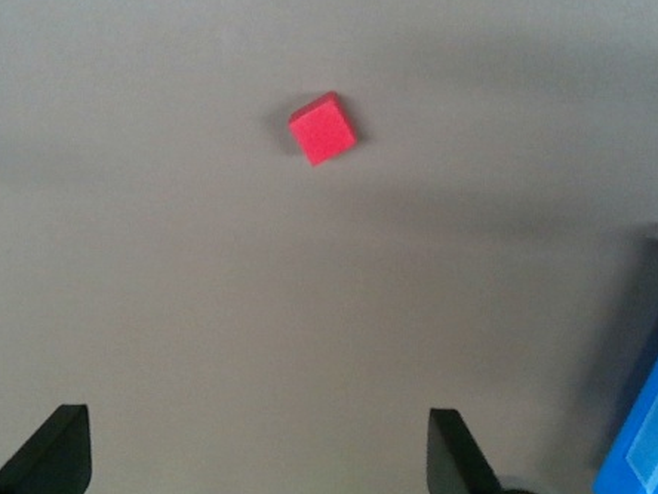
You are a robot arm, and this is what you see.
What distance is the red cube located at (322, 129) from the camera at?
Maybe 0.391 meters.
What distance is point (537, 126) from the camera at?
Maybe 0.409 meters.
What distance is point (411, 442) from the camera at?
Maybe 0.534 meters.
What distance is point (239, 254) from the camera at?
Maybe 0.462 meters.
